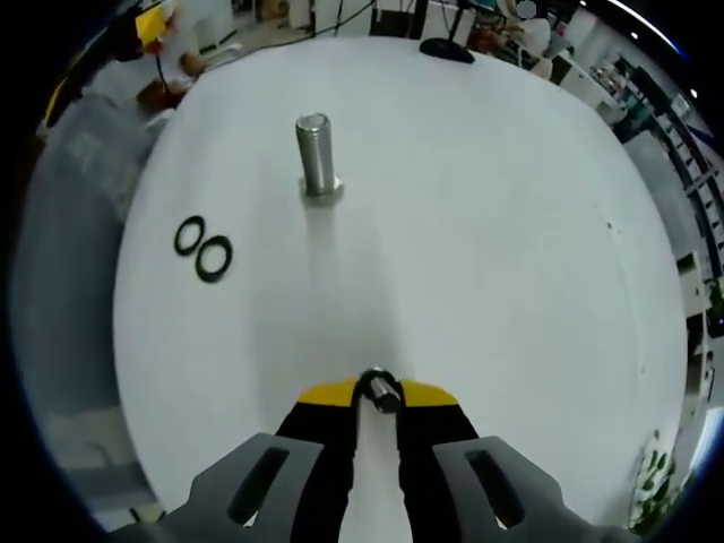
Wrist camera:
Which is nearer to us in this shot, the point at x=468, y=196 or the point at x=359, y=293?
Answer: point at x=359, y=293
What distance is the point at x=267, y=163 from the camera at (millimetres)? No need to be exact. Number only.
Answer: 173
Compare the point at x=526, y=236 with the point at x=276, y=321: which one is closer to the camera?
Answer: point at x=276, y=321
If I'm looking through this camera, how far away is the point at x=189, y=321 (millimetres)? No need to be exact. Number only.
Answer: 131
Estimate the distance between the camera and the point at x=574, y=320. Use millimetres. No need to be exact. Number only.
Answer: 153
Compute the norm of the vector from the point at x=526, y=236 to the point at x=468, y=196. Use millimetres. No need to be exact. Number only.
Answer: 62
